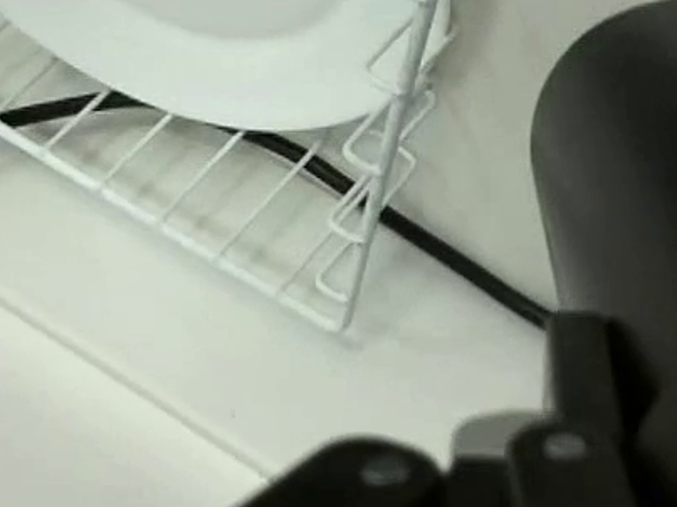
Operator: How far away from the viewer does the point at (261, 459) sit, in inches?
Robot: 22.1
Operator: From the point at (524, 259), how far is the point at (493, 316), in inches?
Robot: 1.5
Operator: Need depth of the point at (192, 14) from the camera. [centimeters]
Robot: 55.1
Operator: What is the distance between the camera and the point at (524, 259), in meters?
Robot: 0.599
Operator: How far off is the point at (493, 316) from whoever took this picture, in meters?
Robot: 0.618
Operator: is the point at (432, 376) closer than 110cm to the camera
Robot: yep
